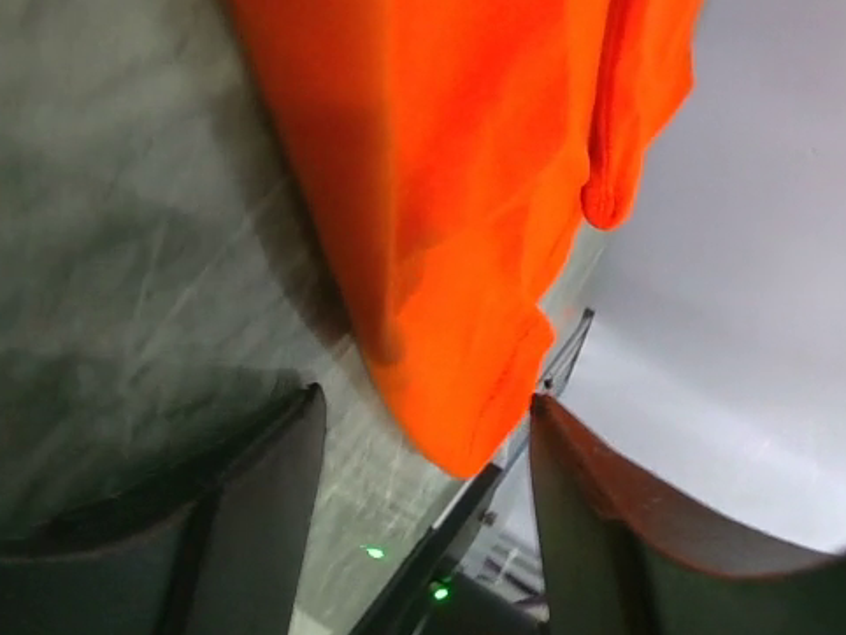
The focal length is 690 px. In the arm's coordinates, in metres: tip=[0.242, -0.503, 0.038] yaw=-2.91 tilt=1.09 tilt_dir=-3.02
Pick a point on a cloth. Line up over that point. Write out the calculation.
Cloth: pixel (469, 64)
Spot straight below the gripper: (334, 362)
Error right in the image ~ 0.045 m
Error up in the image ~ 0.052 m
Image right, in the arm's axes = (cos(yaw), sin(yaw)) = (cos(-2.91), sin(-2.91)) = (-0.973, -0.230)
Image up, in the arm's axes = (-sin(yaw), cos(yaw)) = (0.230, -0.973)
Move = error right * image right + error up * image up = 0.045 * (-0.973, -0.230) + 0.052 * (0.230, -0.973) = (-0.032, -0.061) m
Goal = tip + move = (0.242, -0.503) + (-0.032, -0.061) = (0.210, -0.564) m
Length of the move = sqrt((-0.032)**2 + (-0.061)**2) = 0.069 m
Lined up to begin with (within 0.02 m)? 0.069 >= 0.02, so no
